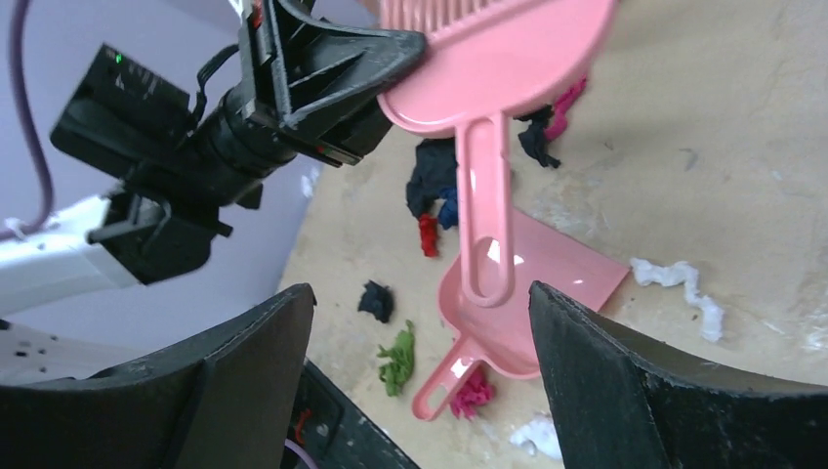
Would shifting the gripper to the left, as the camera sees it, shrink its sideways misalignment with the pink plastic dustpan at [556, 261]? no
Is it false that the pink plastic dustpan sits left of the photo's centre? yes
